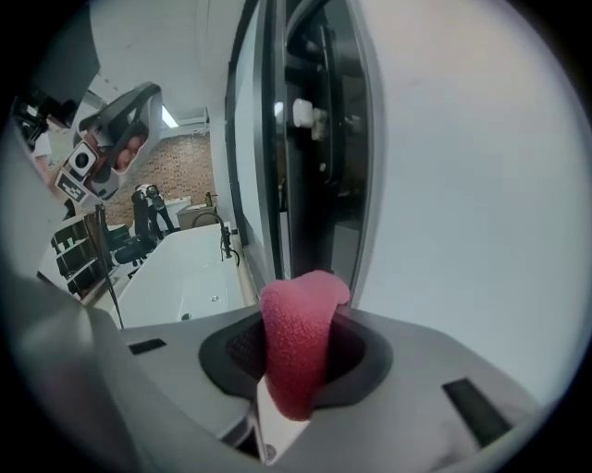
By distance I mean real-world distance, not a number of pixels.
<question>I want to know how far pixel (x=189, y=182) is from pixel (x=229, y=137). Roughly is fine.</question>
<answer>2.4 m</answer>
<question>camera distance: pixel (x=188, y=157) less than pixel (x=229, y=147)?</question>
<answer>no</answer>
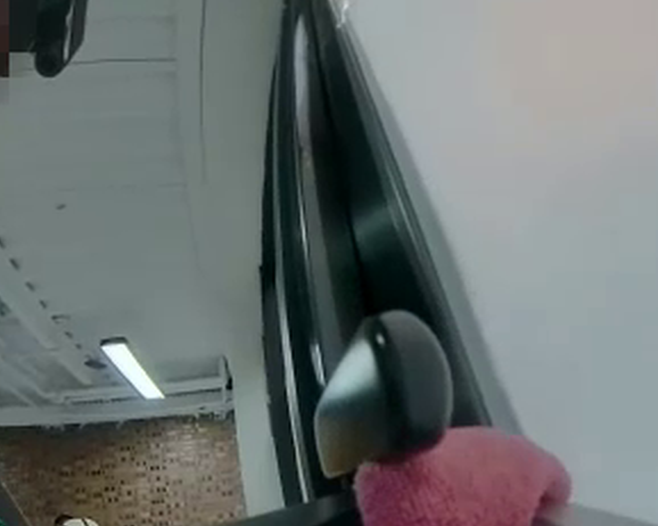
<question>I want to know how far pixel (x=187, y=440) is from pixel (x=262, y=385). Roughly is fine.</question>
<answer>1.5 m</answer>
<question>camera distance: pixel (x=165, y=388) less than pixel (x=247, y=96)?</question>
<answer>no</answer>
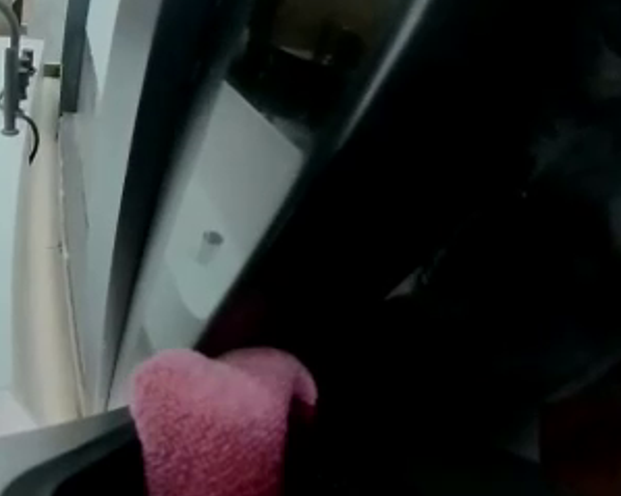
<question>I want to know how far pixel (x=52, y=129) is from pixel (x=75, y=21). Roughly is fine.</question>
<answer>0.6 m</answer>
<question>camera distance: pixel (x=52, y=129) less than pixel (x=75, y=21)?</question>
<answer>no</answer>
